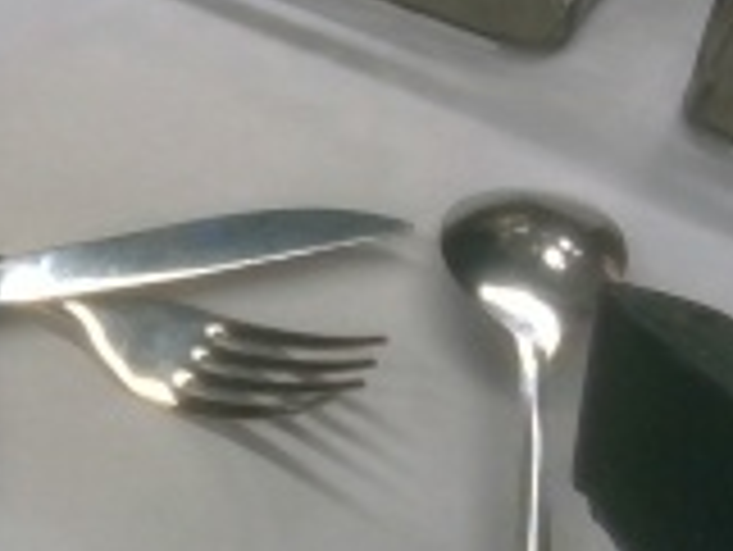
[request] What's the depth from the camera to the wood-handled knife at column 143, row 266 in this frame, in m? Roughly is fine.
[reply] 0.21 m
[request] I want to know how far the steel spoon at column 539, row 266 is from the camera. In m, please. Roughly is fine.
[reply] 0.22 m
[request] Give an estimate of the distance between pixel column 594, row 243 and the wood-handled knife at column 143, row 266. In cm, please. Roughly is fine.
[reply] 10 cm
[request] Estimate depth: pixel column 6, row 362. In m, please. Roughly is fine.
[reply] 0.20 m
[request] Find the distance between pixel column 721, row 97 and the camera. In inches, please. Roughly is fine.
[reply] 9 in
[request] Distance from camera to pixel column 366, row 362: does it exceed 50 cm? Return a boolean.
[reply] false
